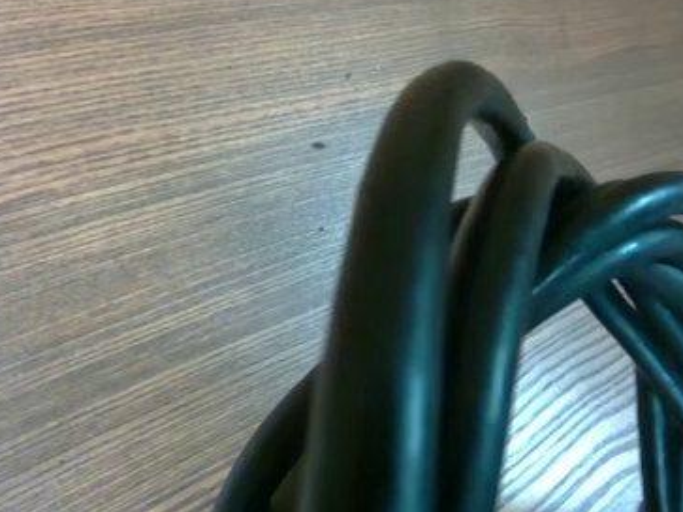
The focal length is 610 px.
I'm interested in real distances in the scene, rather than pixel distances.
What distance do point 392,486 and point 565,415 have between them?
347mm

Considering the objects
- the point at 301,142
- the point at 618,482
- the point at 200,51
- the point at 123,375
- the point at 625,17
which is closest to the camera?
the point at 123,375

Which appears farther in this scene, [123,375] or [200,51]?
[200,51]

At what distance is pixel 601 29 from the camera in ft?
1.360

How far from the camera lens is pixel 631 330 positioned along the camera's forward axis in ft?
0.328

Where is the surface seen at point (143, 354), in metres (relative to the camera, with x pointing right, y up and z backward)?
(-0.077, -0.038, -0.238)

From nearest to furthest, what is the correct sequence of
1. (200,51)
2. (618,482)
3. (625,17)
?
(200,51) → (618,482) → (625,17)

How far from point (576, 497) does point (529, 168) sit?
13.70 inches

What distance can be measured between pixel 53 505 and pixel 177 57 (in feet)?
0.589

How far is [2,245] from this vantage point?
0.217 meters

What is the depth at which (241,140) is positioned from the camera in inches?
10.55

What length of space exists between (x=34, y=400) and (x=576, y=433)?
296mm

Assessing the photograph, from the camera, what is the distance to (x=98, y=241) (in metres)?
0.233

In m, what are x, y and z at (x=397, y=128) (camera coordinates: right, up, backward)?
(0.006, 0.013, -0.062)

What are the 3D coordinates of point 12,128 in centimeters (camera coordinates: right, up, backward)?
(-11.9, 4.6, -22.2)

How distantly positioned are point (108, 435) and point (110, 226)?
7.9 cm

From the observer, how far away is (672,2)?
1.536 feet

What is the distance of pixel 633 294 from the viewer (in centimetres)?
9.4

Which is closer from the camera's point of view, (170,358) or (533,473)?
(170,358)

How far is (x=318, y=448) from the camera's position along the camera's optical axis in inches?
1.92

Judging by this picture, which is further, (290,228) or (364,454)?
(290,228)

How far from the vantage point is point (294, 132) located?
282 millimetres

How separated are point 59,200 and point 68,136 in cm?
2.5
